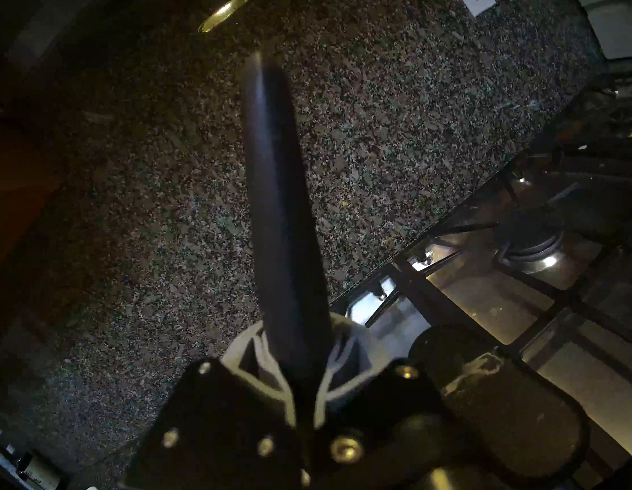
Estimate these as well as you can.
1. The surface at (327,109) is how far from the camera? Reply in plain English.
Depth: 41.5 centimetres.
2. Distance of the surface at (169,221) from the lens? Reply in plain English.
Looks like 42.7 centimetres.
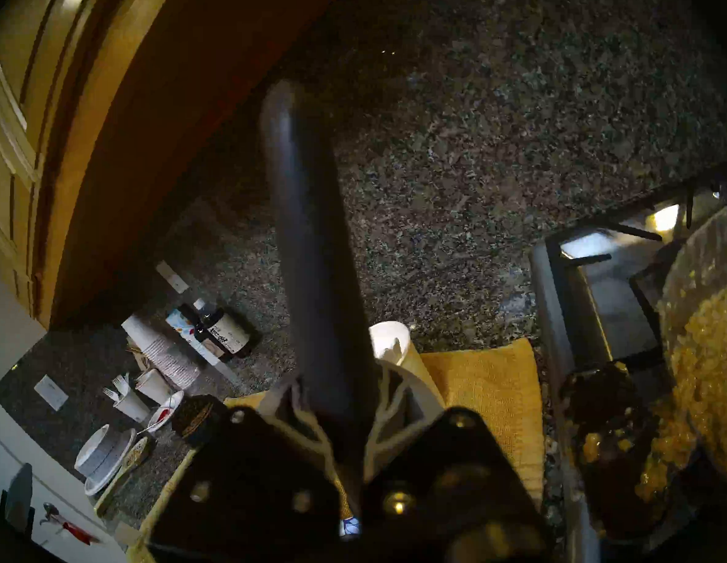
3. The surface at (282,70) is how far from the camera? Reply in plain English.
Depth: 42.7 centimetres.
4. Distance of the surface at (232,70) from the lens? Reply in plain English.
Looks like 35.9 centimetres.
